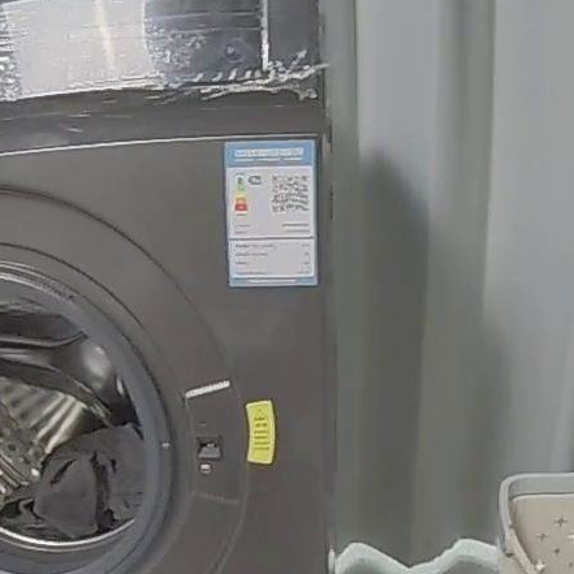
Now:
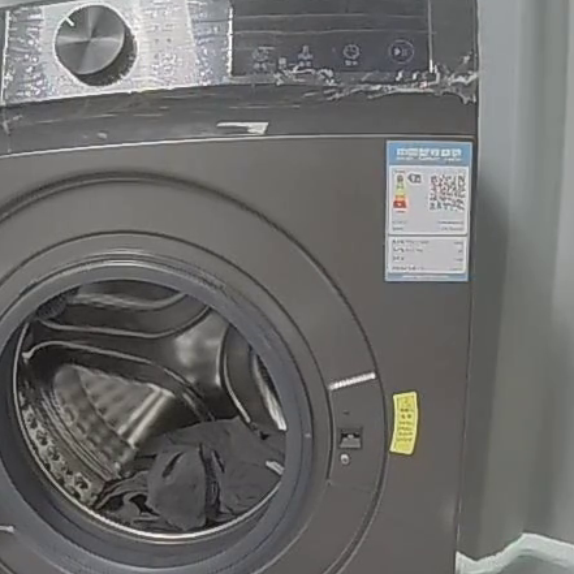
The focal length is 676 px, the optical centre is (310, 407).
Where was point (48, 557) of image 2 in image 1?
out of view
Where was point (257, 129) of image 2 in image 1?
[101, 137]
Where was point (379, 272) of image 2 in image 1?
[223, 278]
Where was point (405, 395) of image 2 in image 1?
[259, 403]
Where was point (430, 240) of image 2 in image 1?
[274, 243]
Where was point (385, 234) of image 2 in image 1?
[228, 239]
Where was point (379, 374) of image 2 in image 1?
[232, 382]
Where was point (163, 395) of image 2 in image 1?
[74, 402]
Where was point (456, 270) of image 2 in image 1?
[303, 273]
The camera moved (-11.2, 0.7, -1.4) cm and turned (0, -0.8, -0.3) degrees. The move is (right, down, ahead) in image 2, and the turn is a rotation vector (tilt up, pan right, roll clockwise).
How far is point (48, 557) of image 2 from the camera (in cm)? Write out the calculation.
Same point in image 1: out of view, so can't triangulate
Estimated depth ≈ 65.4 cm
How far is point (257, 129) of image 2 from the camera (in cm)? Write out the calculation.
Same point in image 1: (101, 137)
Lens distortion: too large to triangulate
Estimated depth ≈ 49.8 cm
